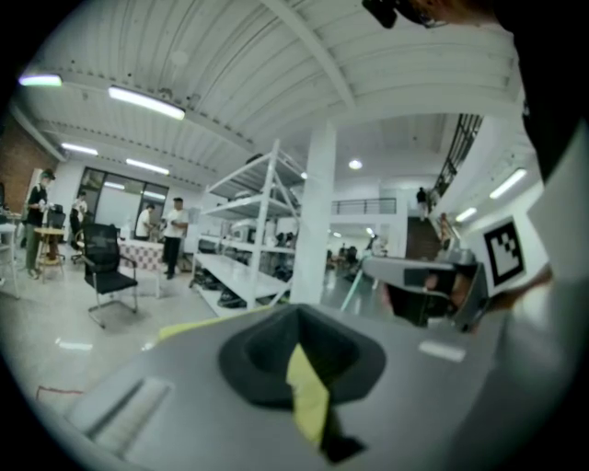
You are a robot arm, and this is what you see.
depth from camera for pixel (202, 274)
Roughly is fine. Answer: 81 in
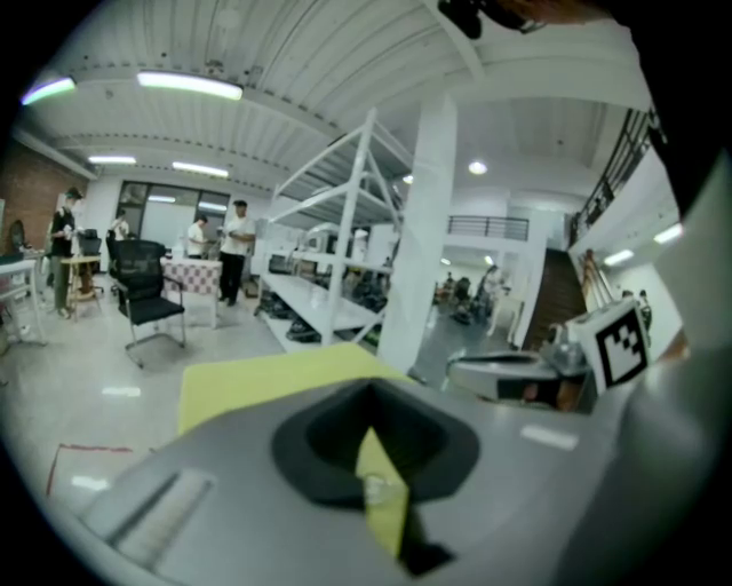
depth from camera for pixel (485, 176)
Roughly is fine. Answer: 193 in
